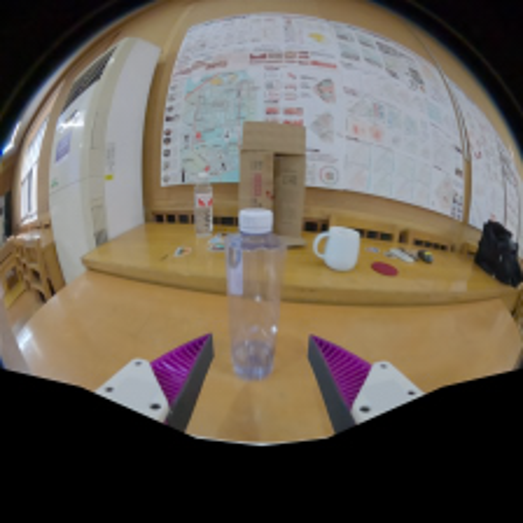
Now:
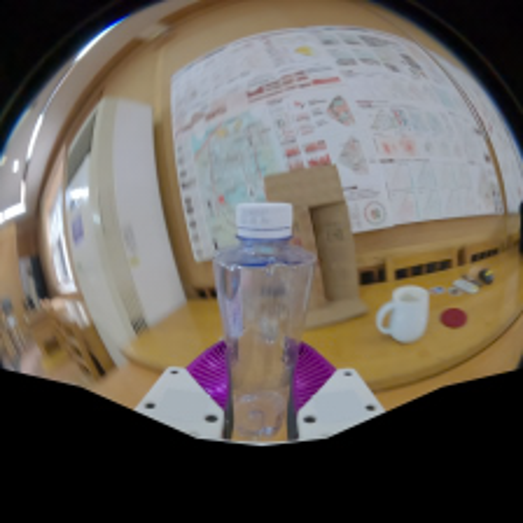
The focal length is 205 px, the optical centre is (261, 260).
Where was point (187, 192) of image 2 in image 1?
[169, 125]
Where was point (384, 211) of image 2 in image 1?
[337, 175]
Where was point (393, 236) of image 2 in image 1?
[341, 199]
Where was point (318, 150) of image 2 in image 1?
[295, 114]
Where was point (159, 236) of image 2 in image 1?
[134, 160]
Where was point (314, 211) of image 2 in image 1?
[277, 156]
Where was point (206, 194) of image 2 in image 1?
[186, 129]
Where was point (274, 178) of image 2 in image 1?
[251, 124]
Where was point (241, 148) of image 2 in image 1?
[229, 97]
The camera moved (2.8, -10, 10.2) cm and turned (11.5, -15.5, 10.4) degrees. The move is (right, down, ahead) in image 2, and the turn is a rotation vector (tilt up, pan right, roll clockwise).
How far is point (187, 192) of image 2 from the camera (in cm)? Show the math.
Same point in image 1: (169, 125)
Lens distortion: too large to triangulate
Estimated depth ≈ 85.7 cm
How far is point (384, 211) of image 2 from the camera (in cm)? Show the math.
Same point in image 1: (337, 175)
Lens distortion: too large to triangulate
Estimated depth ≈ 61.6 cm
